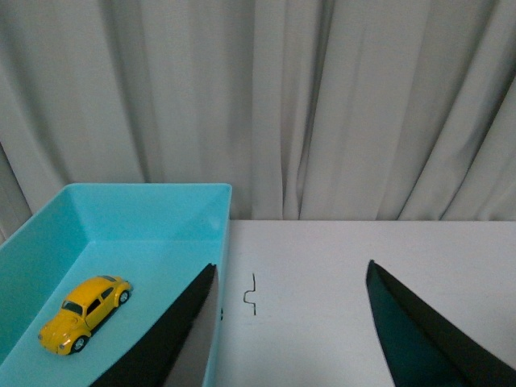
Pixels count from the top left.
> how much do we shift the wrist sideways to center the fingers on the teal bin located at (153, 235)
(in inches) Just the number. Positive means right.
-6.8
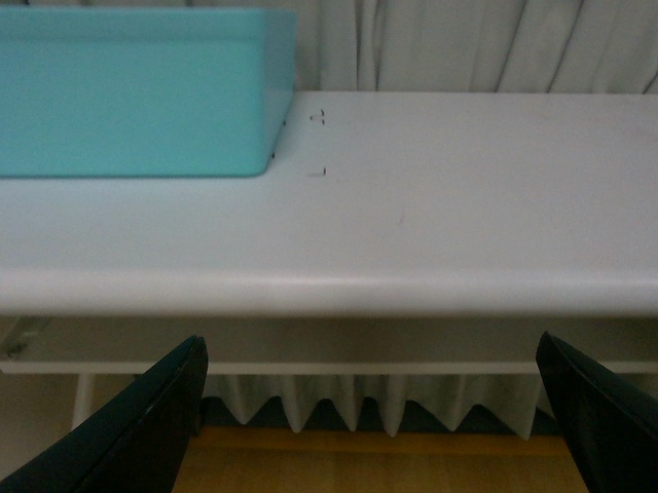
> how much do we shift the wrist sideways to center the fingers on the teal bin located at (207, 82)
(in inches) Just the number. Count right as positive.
-3.7
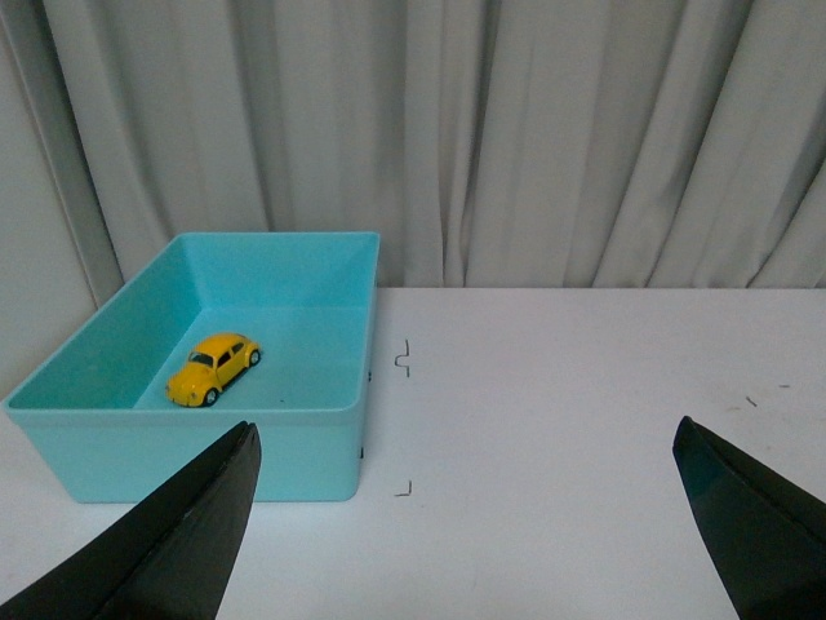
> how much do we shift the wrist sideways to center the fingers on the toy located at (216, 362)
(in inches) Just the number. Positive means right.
-7.6
